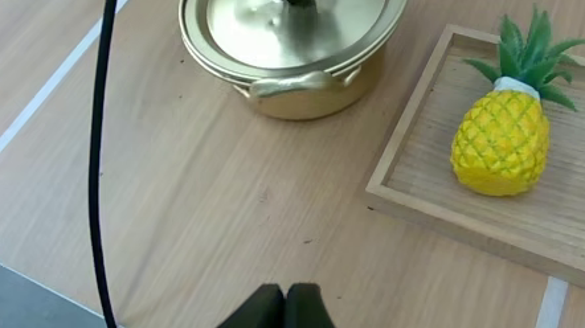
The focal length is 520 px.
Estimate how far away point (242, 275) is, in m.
0.350
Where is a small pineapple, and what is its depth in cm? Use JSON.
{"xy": [498, 154], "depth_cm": 30.1}
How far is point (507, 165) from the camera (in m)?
0.300
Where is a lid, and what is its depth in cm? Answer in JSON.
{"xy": [249, 36], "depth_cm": 36.0}
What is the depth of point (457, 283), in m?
0.329
